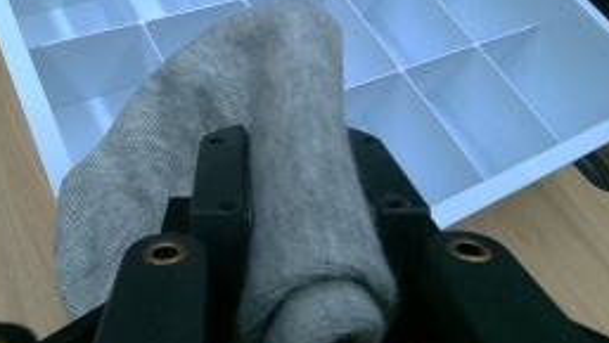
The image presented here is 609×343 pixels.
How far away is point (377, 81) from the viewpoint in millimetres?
279

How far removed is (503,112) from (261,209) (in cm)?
26.6

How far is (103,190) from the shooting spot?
109mm

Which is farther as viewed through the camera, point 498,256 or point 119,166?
point 119,166

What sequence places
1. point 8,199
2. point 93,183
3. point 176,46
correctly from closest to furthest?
point 93,183
point 8,199
point 176,46

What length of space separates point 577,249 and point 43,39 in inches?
13.39

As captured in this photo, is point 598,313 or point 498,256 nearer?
point 498,256

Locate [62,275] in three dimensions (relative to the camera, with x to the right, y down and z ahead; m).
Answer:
(-0.053, 0.023, 0.110)

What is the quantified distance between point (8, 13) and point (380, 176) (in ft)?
0.60

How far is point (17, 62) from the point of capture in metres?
0.19

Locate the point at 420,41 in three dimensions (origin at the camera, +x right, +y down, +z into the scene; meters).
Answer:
(0.074, -0.085, 0.339)

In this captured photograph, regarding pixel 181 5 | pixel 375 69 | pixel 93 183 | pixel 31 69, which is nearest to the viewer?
pixel 93 183

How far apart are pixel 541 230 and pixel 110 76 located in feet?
0.88

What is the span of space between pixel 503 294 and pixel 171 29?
23.6cm

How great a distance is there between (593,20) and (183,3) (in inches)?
9.56

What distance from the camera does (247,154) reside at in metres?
0.09

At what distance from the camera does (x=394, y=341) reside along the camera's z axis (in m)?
0.08

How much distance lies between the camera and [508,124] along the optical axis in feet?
1.02

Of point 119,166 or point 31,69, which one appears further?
point 31,69

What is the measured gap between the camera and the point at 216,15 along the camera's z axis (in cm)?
27.0

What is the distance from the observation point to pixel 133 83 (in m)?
0.28

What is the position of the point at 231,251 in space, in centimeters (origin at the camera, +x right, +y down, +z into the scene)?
(-1.1, 1.2, 7.5)

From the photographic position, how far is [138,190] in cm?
11.1
